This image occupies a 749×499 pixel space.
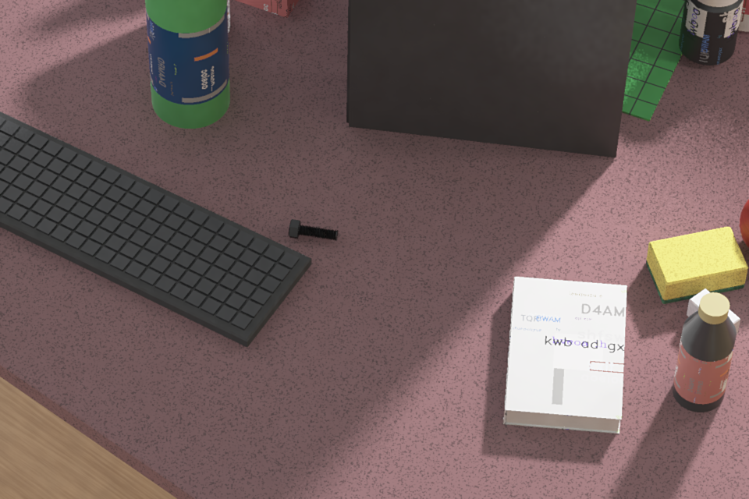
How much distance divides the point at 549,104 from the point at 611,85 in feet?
0.25

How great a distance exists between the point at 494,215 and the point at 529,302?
0.14m

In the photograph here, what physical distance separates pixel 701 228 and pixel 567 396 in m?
0.29

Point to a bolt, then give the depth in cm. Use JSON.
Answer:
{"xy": [310, 231], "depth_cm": 299.7}

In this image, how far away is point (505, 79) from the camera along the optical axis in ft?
9.87

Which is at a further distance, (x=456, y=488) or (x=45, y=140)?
(x=45, y=140)

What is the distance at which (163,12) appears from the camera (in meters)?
2.97

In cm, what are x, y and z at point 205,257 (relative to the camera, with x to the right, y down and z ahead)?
(-18.0, 0.9, 296.7)

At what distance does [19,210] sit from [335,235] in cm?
34.2

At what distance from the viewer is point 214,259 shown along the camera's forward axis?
2.97 metres

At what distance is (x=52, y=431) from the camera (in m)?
3.89

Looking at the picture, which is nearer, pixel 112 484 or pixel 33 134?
pixel 33 134

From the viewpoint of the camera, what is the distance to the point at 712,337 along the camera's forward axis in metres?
2.79

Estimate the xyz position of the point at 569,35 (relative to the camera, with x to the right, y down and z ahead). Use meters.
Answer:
(0.206, -0.226, 2.943)

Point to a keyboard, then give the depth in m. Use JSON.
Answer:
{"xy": [142, 235], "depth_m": 2.985}

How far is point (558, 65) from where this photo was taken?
298.1 centimetres

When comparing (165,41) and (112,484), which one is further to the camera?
(112,484)

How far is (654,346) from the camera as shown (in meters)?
2.92

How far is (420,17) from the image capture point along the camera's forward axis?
2.95m
